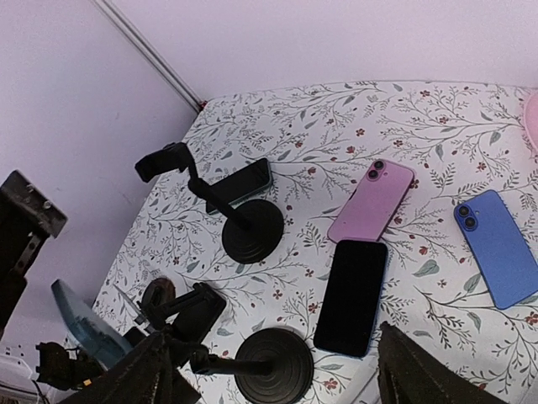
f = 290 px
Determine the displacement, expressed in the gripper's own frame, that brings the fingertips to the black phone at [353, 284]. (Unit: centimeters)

right: 10.2 cm, down: 14.8 cm and forward: 19.4 cm

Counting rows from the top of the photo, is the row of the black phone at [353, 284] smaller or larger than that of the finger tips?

smaller

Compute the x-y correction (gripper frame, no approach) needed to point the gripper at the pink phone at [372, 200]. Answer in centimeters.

right: 14.3 cm and down: 7.6 cm

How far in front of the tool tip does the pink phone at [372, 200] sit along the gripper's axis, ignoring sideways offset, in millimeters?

284 mm

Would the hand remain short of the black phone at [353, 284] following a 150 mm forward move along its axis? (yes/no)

yes

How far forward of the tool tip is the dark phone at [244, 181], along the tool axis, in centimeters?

43.4 cm

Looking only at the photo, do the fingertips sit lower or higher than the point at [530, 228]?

lower

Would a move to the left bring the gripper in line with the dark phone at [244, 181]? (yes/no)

yes

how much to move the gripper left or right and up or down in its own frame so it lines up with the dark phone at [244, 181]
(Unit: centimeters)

left: 4.8 cm and down: 10.7 cm

